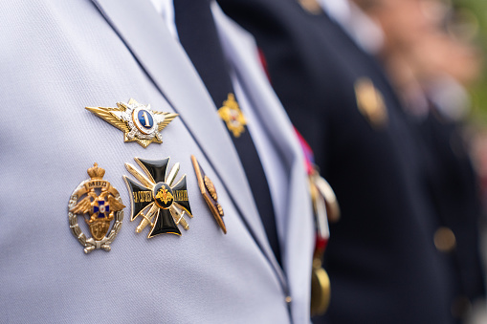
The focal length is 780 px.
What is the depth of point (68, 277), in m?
0.402
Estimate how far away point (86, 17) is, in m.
0.446
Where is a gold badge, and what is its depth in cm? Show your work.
Position in the image: (136, 121)
Edge pixels: (86, 108), (163, 128)
Size in pixels = √((163 − 86)² + (128 − 108)²) = 80 px
True size ≈ 4.4 cm
Distance = focal length × true size ÷ size in pixels = 780 × 4.4 ÷ 80 = 42.9 cm
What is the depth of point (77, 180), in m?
0.406
